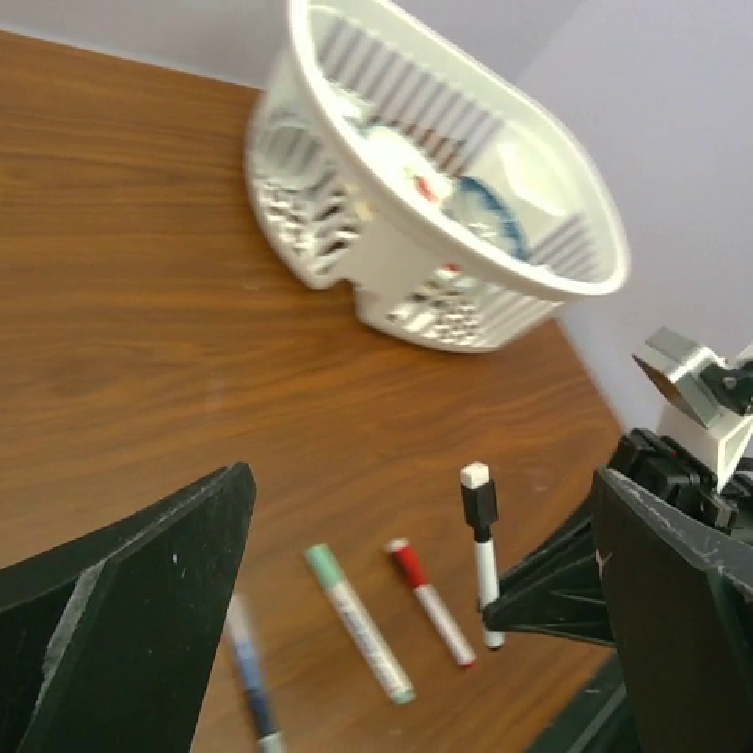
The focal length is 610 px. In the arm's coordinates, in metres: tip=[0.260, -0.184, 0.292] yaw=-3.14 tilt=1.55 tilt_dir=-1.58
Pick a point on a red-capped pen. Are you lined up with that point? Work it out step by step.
Red-capped pen: pixel (399, 549)
Going straight down, the gripper lands at: (127, 704)
Gap right in the picture: about 0.158 m
Gap up in the picture: about 0.128 m
Picture right, in the arm's axes = (cos(yaw), sin(yaw)) = (cos(-3.14), sin(-3.14)) = (-1.000, -0.002)
Picture up, in the arm's axes = (-sin(yaw), cos(yaw)) = (0.002, -1.000)
Move = gap right * picture right + gap up * picture up = 0.158 * (-1.000, -0.002) + 0.128 * (0.002, -1.000) = (-0.158, -0.128) m
New position = tip + move = (0.260, -0.184) + (-0.158, -0.128) = (0.102, -0.312) m
Distance to move = sqrt((-0.158)^2 + (-0.128)^2) = 0.203 m
Lined up (within 0.02 m)? 0.203 >= 0.02, so no
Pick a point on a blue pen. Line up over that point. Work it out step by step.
Blue pen: pixel (239, 628)
Going straight down, the gripper lands at: (127, 704)
Gap right in the picture: about 0.050 m
Gap up in the picture: about 0.048 m
Picture right, in the arm's axes = (cos(yaw), sin(yaw)) = (cos(-3.14), sin(-3.14)) = (-1.000, -0.002)
Picture up, in the arm's axes = (-sin(yaw), cos(yaw)) = (0.002, -1.000)
Move = gap right * picture right + gap up * picture up = 0.050 * (-1.000, -0.002) + 0.048 * (0.002, -1.000) = (-0.050, -0.048) m
New position = tip + move = (0.260, -0.184) + (-0.050, -0.048) = (0.210, -0.232) m
Distance to move = sqrt((-0.050)^2 + (-0.048)^2) = 0.069 m
Lined up before the move (within 0.02 m)? 0.069 >= 0.02, so no
